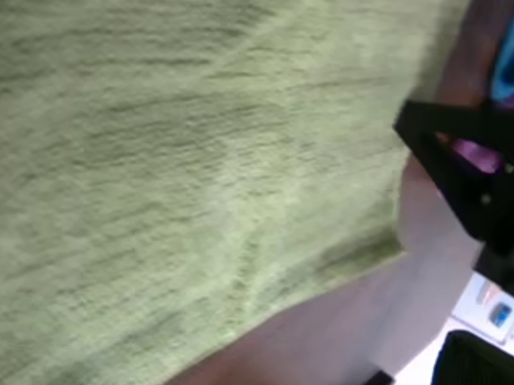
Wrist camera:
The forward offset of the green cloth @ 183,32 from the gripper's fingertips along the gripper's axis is 8 centimeters.
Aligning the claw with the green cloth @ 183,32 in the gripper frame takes 0 centimeters to the left and 4 centimeters up.
